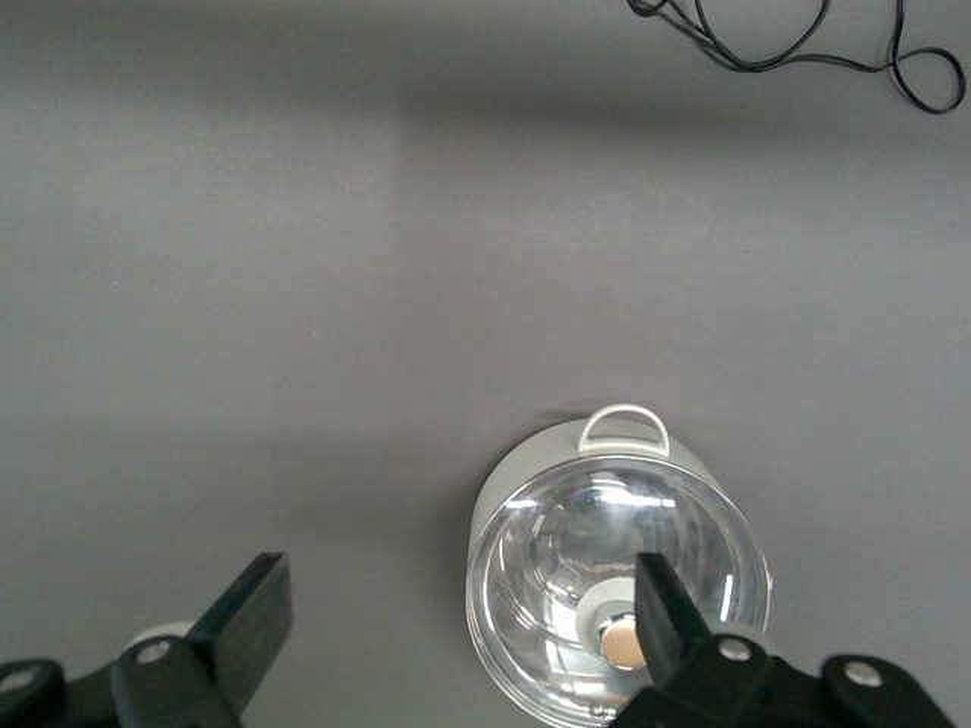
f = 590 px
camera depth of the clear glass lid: 577 millimetres
